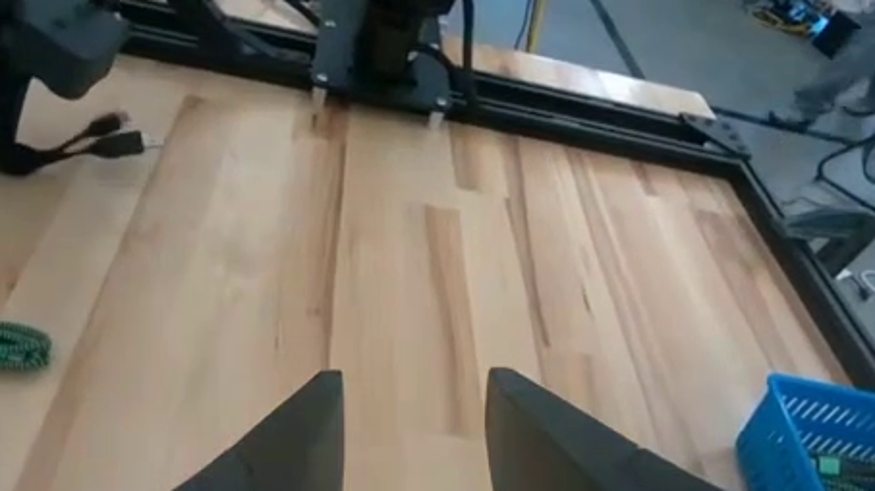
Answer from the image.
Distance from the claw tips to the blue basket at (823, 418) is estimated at 14.8 inches.
